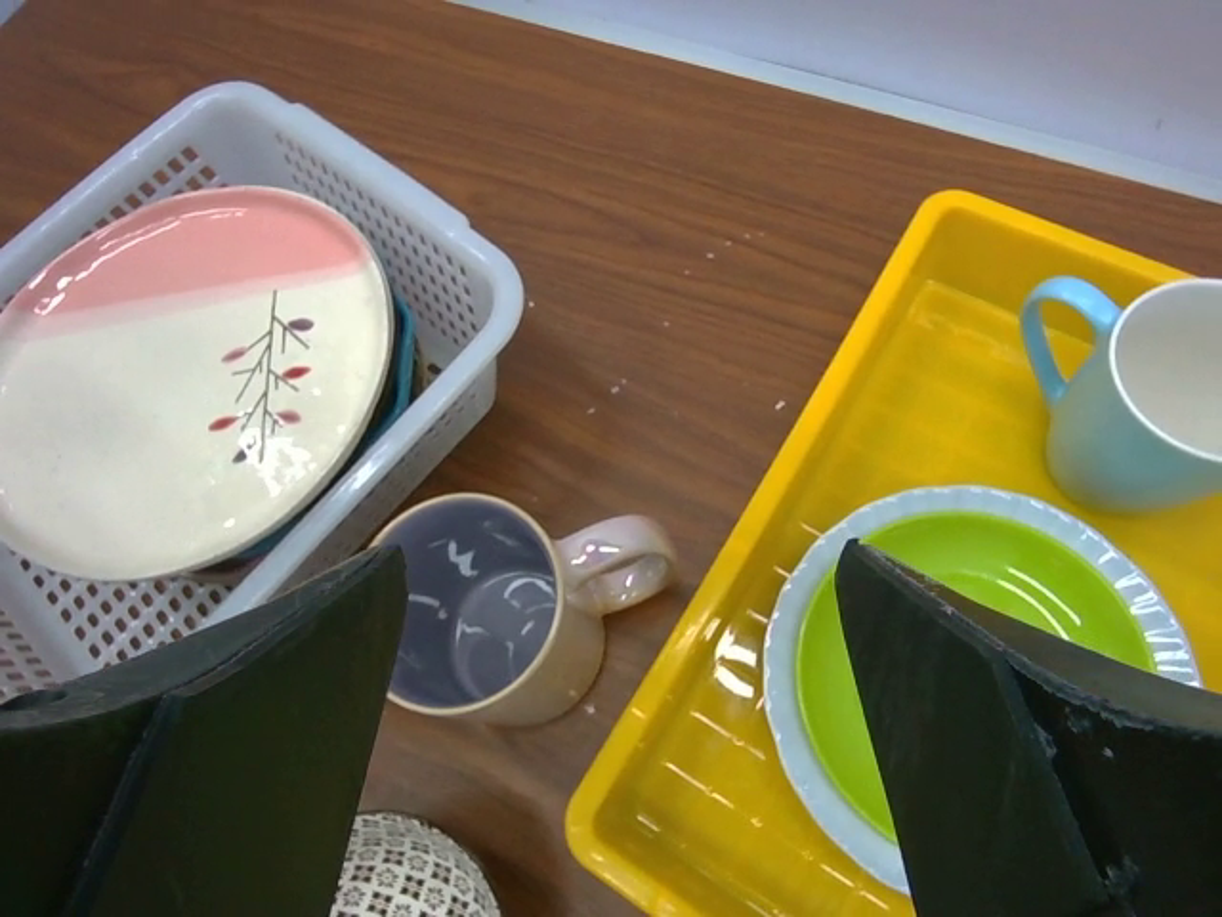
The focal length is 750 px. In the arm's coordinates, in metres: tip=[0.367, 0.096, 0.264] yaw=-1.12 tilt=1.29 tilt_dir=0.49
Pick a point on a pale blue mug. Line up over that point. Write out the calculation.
Pale blue mug: at (1135, 434)
Where the gripper would land: (679, 691)
Error right in the picture ≈ 0.188 m
Error up in the picture ≈ 0.090 m
Picture right, in the arm's axes = (cos(yaw), sin(yaw)) = (cos(-1.12), sin(-1.12)) = (0.436, -0.900)
Picture up, in the arm's axes = (-sin(yaw), cos(yaw)) = (0.900, 0.436)
Move = error right * picture right + error up * picture up = 0.188 * (0.436, -0.900) + 0.090 * (0.900, 0.436) = (0.163, -0.130) m
Goal = tip + move = (0.367, 0.096) + (0.163, -0.130) = (0.530, -0.034) m
Length of the move = sqrt(0.163^2 + (-0.130)^2) = 0.208 m
Already lined up (within 0.02 m)? 0.208 >= 0.02, so no
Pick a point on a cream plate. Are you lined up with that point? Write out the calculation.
Cream plate: at (197, 358)
Where the gripper would land: (679, 691)
Error right in the picture ≈ -0.222 m
Error up in the picture ≈ 0.147 m
Picture right, in the arm's axes = (cos(yaw), sin(yaw)) = (cos(-1.12), sin(-1.12)) = (0.436, -0.900)
Picture up, in the arm's axes = (-sin(yaw), cos(yaw)) = (0.900, 0.436)
Move = error right * picture right + error up * picture up = -0.222 * (0.436, -0.900) + 0.147 * (0.900, 0.436) = (0.036, 0.264) m
Goal = tip + move = (0.367, 0.096) + (0.036, 0.264) = (0.403, 0.360) m
Length of the move = sqrt(0.036^2 + 0.264^2) = 0.266 m
Lined up (within 0.02 m)? 0.266 >= 0.02, so no
